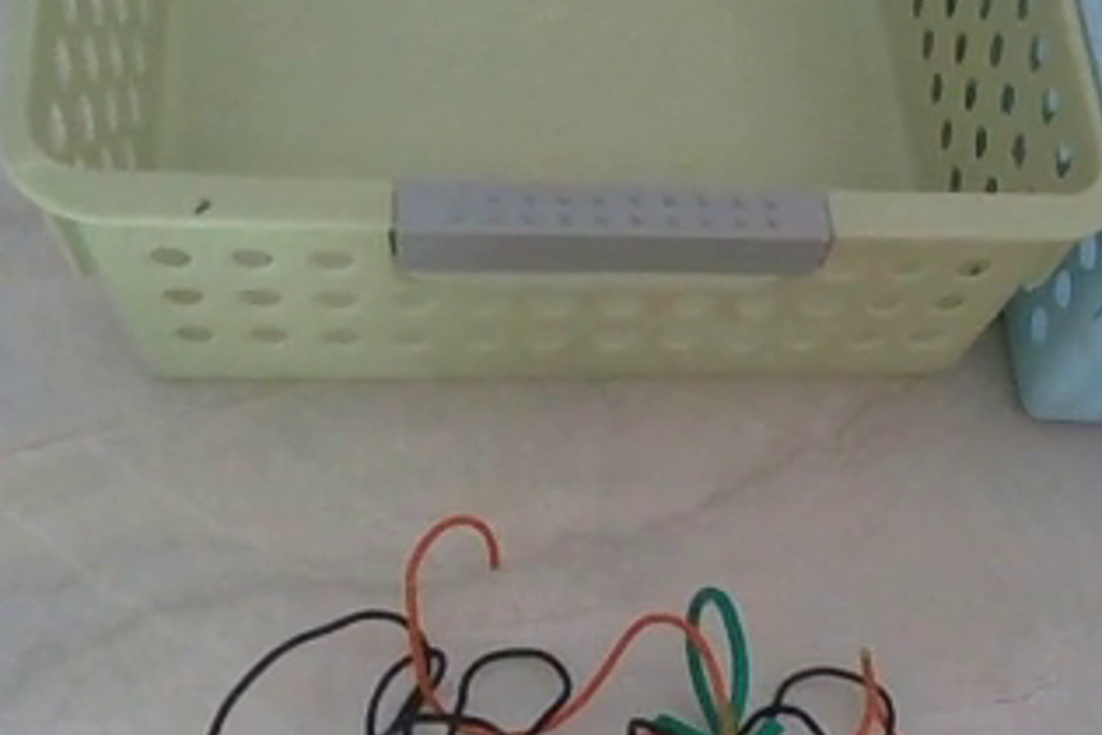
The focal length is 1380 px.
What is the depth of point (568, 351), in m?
0.306
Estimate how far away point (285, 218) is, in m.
0.232
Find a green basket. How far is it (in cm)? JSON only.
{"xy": [568, 5], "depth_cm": 36.8}
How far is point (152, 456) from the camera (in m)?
0.295
